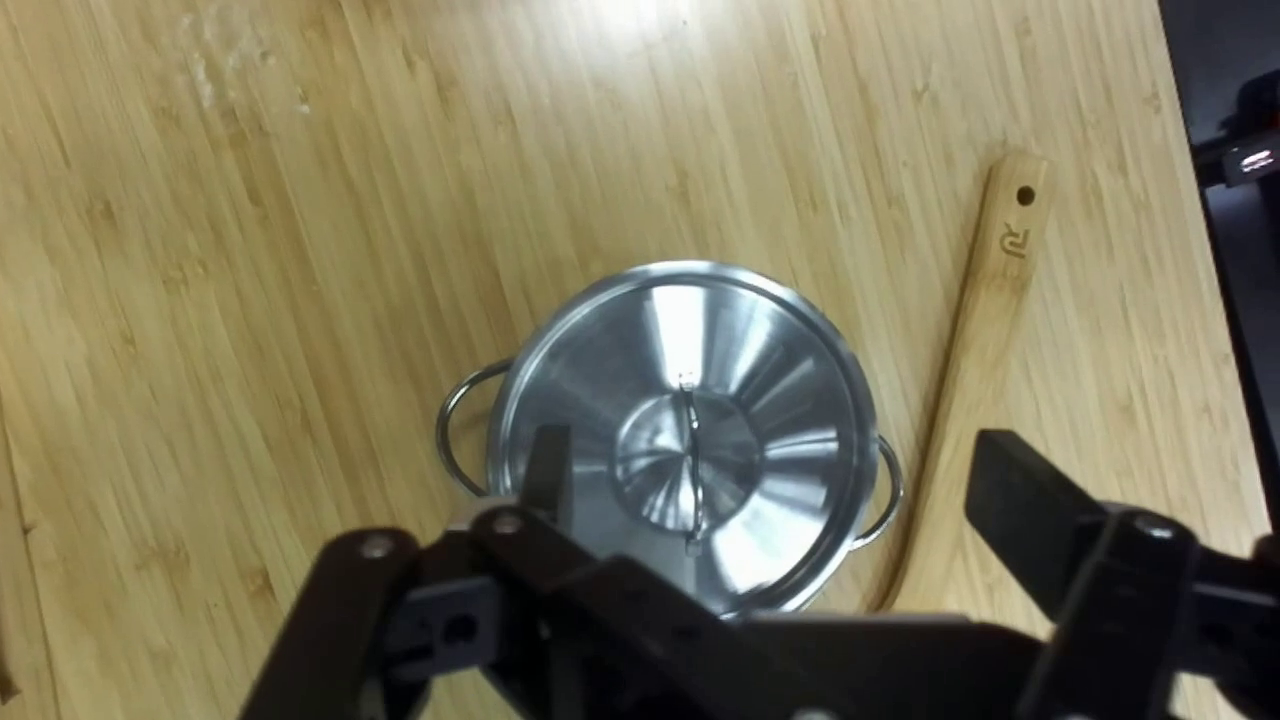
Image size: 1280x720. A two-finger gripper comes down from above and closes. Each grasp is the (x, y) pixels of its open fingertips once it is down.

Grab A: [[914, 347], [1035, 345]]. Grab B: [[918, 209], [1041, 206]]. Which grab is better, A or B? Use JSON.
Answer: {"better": "A", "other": "off_balance"}

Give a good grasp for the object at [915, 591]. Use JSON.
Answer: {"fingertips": [[914, 372], [1018, 395]]}

